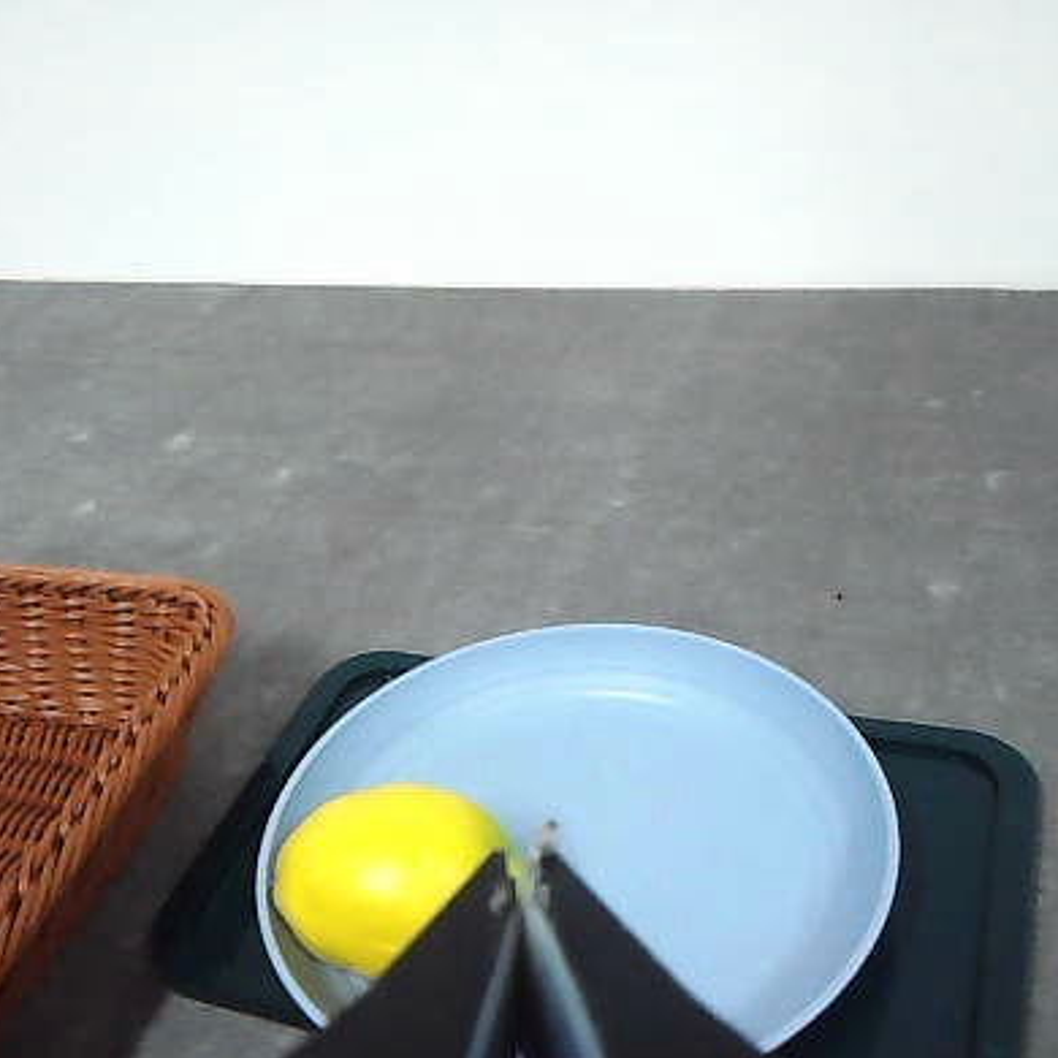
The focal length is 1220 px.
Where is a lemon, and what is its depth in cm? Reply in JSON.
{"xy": [381, 855], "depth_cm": 34.7}
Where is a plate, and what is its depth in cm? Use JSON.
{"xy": [720, 801], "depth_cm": 41.0}
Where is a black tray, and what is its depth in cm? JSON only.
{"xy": [923, 1032], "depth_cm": 34.2}
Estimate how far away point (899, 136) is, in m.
0.661
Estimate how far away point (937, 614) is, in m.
0.486
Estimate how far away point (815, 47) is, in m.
0.647
